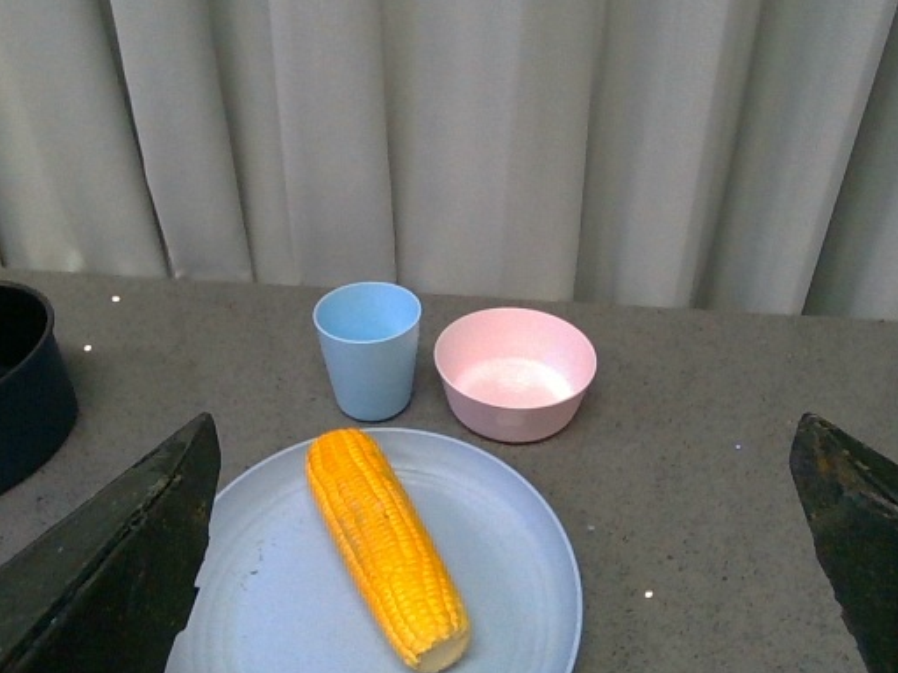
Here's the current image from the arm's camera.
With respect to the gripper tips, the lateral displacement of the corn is 42 millimeters to the left.
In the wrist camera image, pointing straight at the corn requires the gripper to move down.
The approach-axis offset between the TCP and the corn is 185 millimeters.
